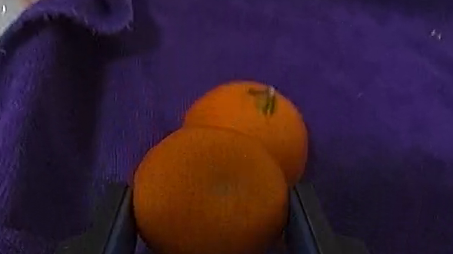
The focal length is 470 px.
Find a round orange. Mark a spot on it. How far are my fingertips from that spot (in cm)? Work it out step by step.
Where the fingertips would meet: pixel (209, 200), depth ~ 13.1 cm
Round orange: pixel (258, 111), depth ~ 14.5 cm
Ahead = object depth - fingertip depth = 14.5 - 13.1 = 1.4 cm
Right of the fingertips ~ 1.5 cm
Down from the fingertips ~ -2.4 cm
Distance = sqrt(ahead**2 + right**2 + down**2) = sqrt(1.4**2 + 1.5**2 + (-2.4)**2) = 3.2 cm
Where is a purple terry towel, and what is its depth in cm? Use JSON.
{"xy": [441, 94], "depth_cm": 22.9}
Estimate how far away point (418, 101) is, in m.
0.22
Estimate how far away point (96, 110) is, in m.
0.17
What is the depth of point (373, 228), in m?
0.16
